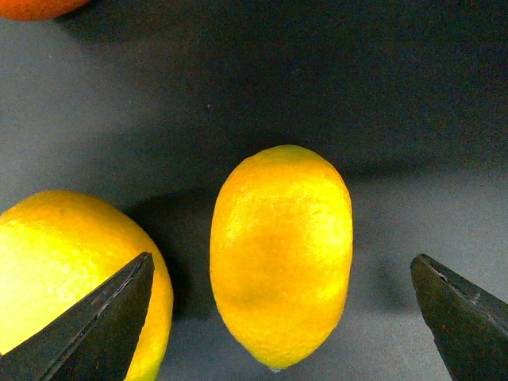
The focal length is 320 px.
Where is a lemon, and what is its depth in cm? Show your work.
Location: (281, 240)
Edge pixels: (210, 257), (352, 257)
Size in pixels = 352 - 210 = 142 px
Physical size ~ 4.9 cm
Depth = focal length * physical size / size in pixels = 320 * 4.9 / 142 = 11.0 cm
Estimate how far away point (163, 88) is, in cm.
16.7
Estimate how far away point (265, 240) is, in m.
0.102
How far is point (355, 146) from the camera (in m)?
0.147
